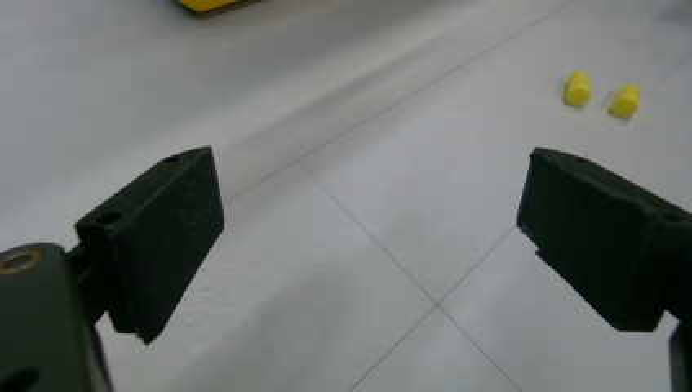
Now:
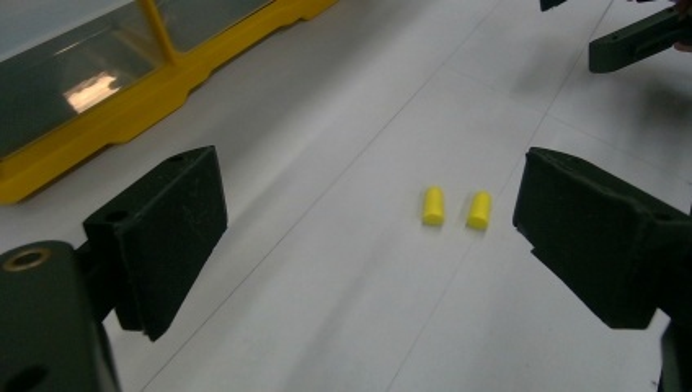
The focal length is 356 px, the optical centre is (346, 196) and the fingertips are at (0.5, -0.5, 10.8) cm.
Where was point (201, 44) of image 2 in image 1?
out of view
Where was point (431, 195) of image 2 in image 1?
[577, 76]
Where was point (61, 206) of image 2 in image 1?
[240, 27]
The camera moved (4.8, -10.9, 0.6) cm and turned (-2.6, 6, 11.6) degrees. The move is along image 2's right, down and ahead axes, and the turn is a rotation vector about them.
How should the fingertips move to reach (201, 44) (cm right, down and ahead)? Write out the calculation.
Match in image 1: out of view, so can't triangulate
Depth ≈ 26.0 cm
Right of the camera = (x − centre x) × depth / focal length = (201 − 346) × 26.0 / 356 = -10.6 cm
Down from the camera = (y − centre y) × depth / focal length = (44 − 196) × 26.0 / 356 = -11.1 cm
From the fingertips = (right, down, depth) − fingertips = (-10.6, -11.1, 26.0) − (0.5, -0.5, 10.8) = (-11.1, -10.6, 15.2) cm
Between the fingers? no
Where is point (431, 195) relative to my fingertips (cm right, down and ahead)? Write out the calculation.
Match in image 1: (577, 76)
Lens distortion: small
With the camera's turn undone = (577, 76) rotated by (2.6, -6, -11.6) degrees = (503, 26)
Disparity in y = 26 − 195 = -169 px
Pixels from centre = 26 − 196 = -170 px
Depth = (focal length × move down − pixels from centre × move ahead) / disparity = (356 × (-10.9) − (-170) × 0.6) / (-169) = (-3880.4 − (-102)) / (-169) = -3778.4 / (-169) = 22.4 cm
Right of the camera = (x − centre x) × depth / focal length = (431 − 346) × 22.4 / 356 = 5.3 cm
Down from the camera = (y − centre y) × depth / focal length = (195 − 196) × 22.4 / 356 = -0.1 cm
From the fingertips = (right, down, depth) − fingertips = (5.3, -0.1, 22.4) − (0.5, -0.5, 10.8) = (4.8, 0.4, 11.6) cm
Between the fingers? no
